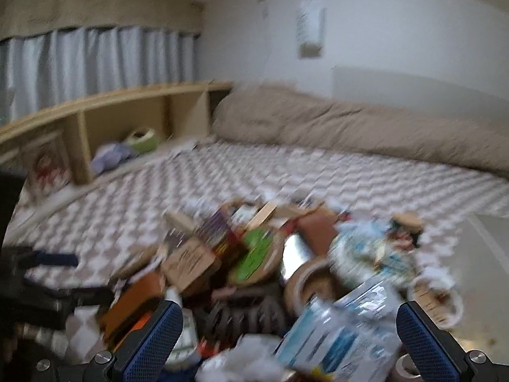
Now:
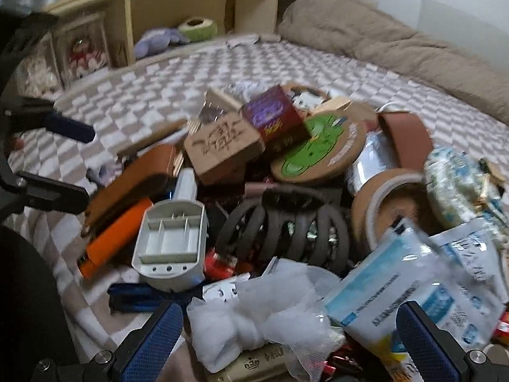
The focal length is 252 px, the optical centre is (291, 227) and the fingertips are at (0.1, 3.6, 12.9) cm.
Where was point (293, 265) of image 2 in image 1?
[253, 337]
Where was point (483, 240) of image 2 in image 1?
[381, 290]
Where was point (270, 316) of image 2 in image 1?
[247, 366]
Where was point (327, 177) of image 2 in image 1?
[265, 277]
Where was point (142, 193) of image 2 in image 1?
[145, 310]
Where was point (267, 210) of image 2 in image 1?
[230, 308]
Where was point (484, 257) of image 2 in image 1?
[381, 301]
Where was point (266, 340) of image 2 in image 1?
out of view
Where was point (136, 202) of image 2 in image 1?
[141, 316]
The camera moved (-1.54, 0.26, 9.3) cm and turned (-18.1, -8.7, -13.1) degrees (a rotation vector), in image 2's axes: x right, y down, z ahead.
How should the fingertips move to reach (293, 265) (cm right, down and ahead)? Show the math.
Match in image 1: (253, 337)
Lens distortion: too large to triangulate
Depth ≈ 12.9 cm
Right of the camera = (x − centre x) × depth / focal length = (293 − 291) × 12.9 / 252 = 0.1 cm
Down from the camera = (y − centre y) × depth / focal length = (265 − 227) × 12.9 / 252 = 1.9 cm
From the fingertips = (right, down, depth) − fingertips = (0.1, 1.9, 12.9) − (0.1, 3.6, 12.9) = (0.0, -1.7, 0.0) cm
Is that point where the fingertips would close? maybe
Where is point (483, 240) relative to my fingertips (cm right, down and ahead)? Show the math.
Match in image 1: (381, 290)
Lens distortion: too large to triangulate
Depth ≈ 13.1 cm
Right of the camera ≈ 12.8 cm
Down from the camera ≈ 0.9 cm
From the fingertips = (right, down, depth) − fingertips = (12.8, 0.9, 13.1) − (0.1, 3.6, 12.9) = (12.7, -2.7, 0.2) cm
Is that point where the fingertips would close? no
